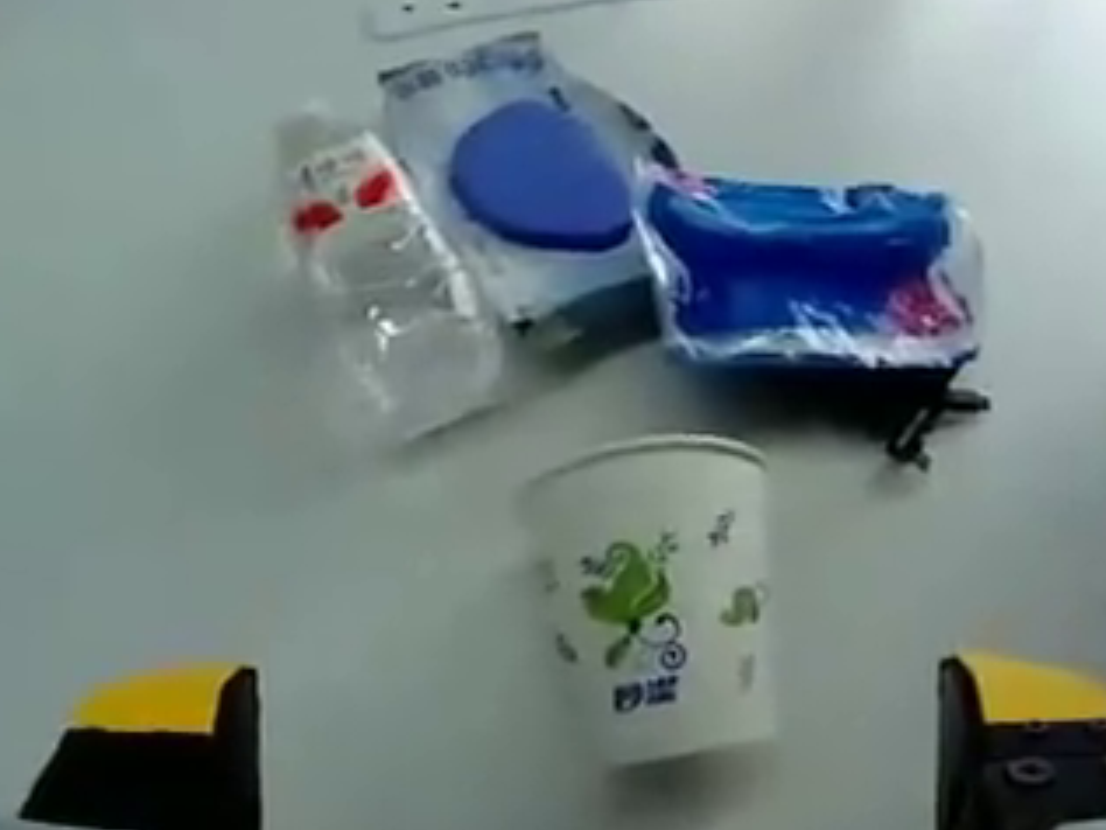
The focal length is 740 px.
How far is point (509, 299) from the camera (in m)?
0.286
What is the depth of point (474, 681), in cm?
20.8
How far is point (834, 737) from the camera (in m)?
0.199
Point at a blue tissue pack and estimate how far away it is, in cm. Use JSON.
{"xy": [775, 274], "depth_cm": 26.7}
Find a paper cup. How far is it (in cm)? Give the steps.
Location: (642, 527)
Edges: (546, 620), (766, 576)
Apparent span = sqrt((766 - 546)**2 + (620 - 576)**2) = 224 px
Physical span ~ 5.9 cm
Distance from the camera = focal length * physical span / apparent span = 740 * 5.9 / 224 = 19.5 cm
